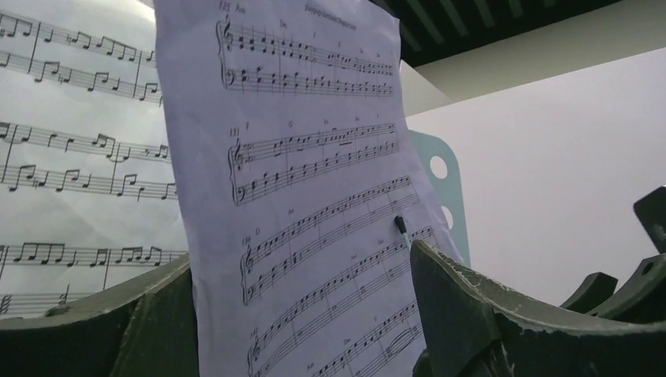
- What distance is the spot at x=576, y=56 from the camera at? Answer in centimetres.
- ~193.1cm
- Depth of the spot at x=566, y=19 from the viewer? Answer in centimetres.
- ~202.7cm
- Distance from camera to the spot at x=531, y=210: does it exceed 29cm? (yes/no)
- yes
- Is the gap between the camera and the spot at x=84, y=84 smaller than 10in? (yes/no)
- yes
